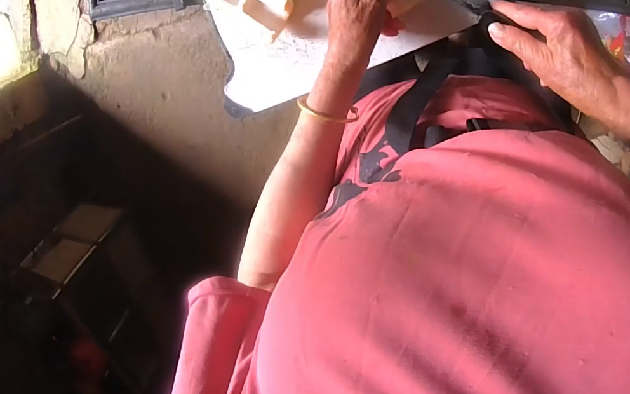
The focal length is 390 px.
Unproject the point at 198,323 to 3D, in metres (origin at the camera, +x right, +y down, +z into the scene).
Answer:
(-0.089, 0.095, 0.271)

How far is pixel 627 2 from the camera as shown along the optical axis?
327 millimetres

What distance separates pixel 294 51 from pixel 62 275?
1.558 m

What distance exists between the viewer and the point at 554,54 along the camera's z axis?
0.257m

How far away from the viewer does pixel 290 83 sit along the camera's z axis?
0.488m

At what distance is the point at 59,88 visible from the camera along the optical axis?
1.645m

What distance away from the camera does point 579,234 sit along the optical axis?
0.150 meters

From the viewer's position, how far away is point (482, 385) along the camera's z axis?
0.131 m

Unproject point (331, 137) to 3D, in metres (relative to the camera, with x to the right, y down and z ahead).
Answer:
(0.015, -0.054, 0.358)

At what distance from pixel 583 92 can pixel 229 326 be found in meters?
0.323

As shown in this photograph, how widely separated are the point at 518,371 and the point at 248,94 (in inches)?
18.08

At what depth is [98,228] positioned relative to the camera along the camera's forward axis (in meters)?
1.643

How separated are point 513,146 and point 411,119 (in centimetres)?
9.8

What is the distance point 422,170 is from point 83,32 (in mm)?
1784

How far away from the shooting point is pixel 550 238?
157 mm

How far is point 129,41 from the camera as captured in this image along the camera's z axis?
1.388 meters

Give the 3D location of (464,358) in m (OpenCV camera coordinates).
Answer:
(0.057, 0.068, 0.140)
